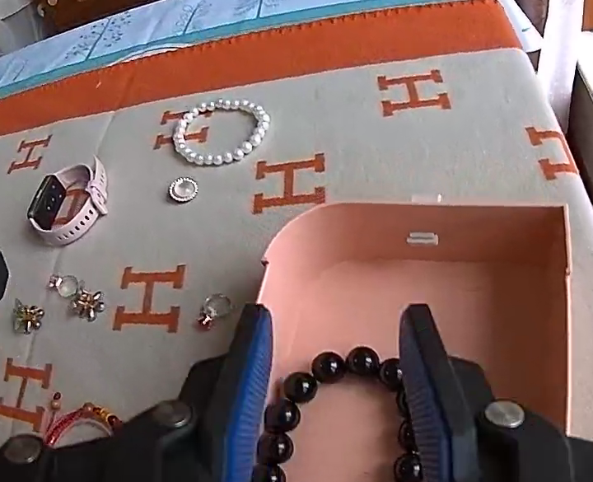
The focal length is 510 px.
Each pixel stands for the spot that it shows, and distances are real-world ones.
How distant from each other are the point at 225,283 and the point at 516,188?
0.17 meters

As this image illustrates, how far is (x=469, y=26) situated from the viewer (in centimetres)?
35.8

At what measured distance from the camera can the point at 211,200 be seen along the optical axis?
1.063ft

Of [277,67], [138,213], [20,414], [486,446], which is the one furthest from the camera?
[277,67]

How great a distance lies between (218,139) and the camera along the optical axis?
0.36 meters

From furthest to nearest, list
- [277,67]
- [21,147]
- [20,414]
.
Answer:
[21,147], [277,67], [20,414]

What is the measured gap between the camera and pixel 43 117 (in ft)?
1.50

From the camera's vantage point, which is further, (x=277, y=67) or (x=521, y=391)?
(x=277, y=67)

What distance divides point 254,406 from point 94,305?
23.4 cm

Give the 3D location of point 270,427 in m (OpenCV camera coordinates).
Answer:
(-0.013, 0.084, 0.217)

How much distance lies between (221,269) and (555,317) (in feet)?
0.60

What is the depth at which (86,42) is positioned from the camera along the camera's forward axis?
540 millimetres

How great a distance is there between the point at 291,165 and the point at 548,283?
0.18 m

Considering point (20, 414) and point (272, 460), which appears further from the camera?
point (20, 414)

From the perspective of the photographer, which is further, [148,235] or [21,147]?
[21,147]

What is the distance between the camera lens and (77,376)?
0.896ft

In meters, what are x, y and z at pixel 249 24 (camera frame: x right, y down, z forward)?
(-0.047, -0.205, 0.449)

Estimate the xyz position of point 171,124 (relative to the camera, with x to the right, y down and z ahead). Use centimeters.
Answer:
(-10.0, -9.0, 38.5)

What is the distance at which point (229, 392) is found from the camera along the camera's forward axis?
9.0 centimetres

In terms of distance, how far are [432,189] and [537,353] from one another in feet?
0.38

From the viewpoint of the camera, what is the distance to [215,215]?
1.036 ft

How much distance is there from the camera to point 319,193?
30.4cm

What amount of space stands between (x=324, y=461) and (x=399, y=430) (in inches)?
1.42
